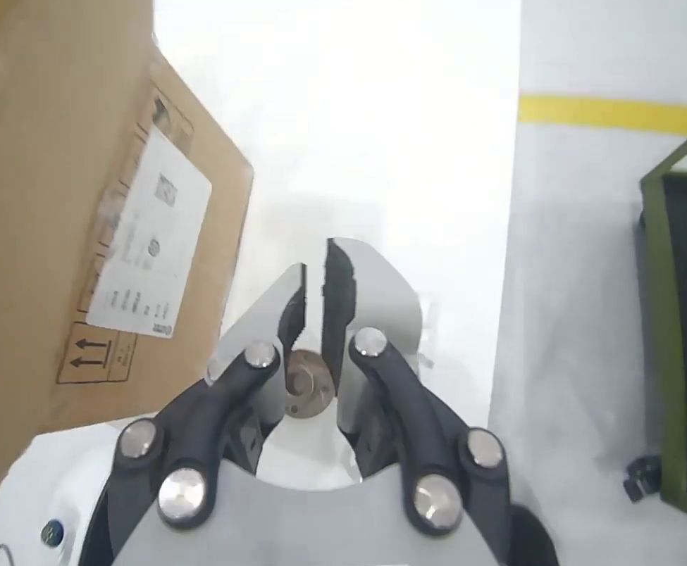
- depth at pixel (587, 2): 40.6 inches.
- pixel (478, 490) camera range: 2.6 inches.
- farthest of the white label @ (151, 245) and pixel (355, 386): The white label @ (151, 245).
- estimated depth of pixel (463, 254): 11.5 inches.
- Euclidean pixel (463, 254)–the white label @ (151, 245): 9.5 inches.
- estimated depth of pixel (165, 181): 8.7 inches.
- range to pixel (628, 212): 34.0 inches.
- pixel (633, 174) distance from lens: 34.9 inches.
